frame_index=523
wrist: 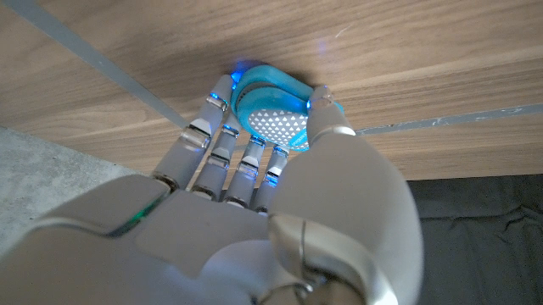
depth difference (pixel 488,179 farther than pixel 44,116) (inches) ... 8.9
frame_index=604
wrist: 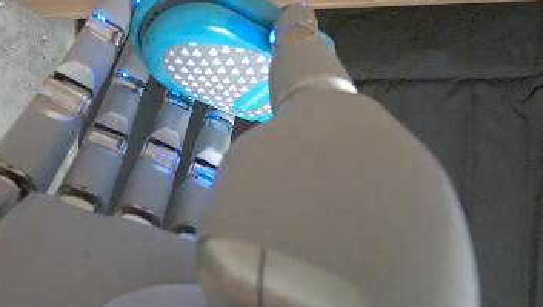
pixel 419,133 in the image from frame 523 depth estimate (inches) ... 8.9
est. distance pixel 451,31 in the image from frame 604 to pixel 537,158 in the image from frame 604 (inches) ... 8.1
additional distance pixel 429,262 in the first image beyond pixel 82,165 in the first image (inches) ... 5.2
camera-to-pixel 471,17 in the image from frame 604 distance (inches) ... 22.1
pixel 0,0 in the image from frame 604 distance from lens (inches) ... 16.7
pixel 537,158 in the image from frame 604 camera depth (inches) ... 23.1
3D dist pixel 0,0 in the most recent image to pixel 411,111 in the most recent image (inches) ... 25.3
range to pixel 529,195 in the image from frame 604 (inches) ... 23.3
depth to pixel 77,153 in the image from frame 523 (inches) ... 12.1
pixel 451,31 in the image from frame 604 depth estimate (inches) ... 22.3
